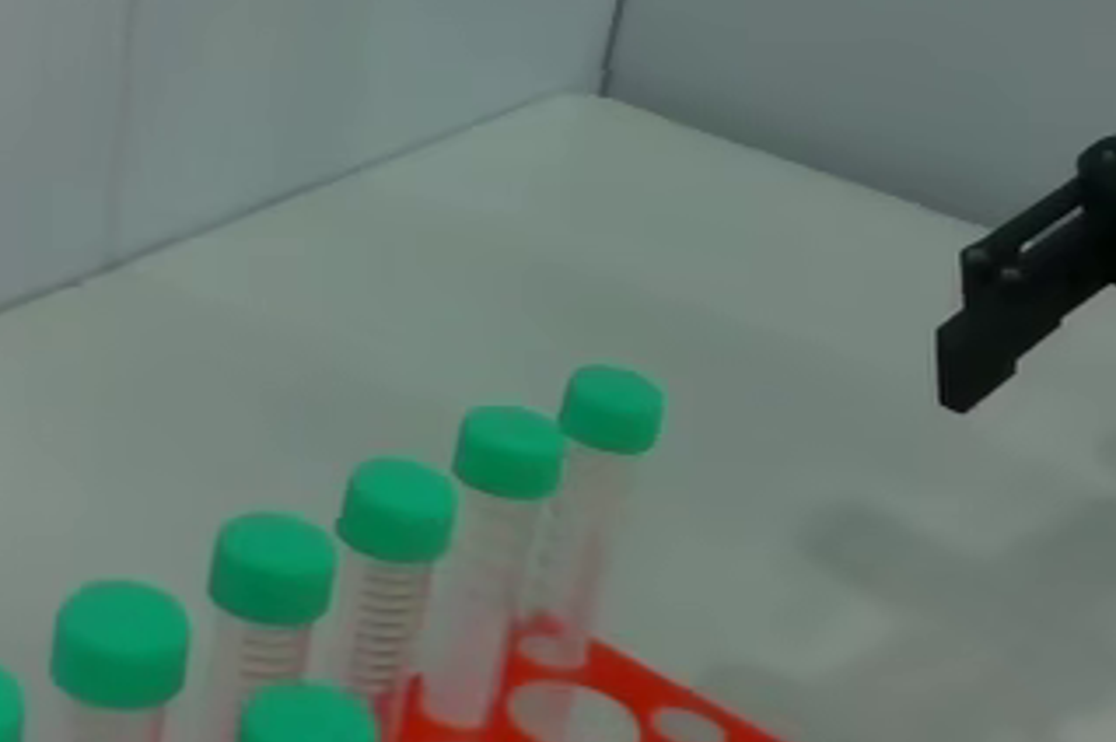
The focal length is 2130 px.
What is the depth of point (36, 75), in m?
0.624
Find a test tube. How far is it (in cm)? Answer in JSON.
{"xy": [613, 407], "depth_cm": 41.9}
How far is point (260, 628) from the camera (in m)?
0.331
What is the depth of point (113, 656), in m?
0.294
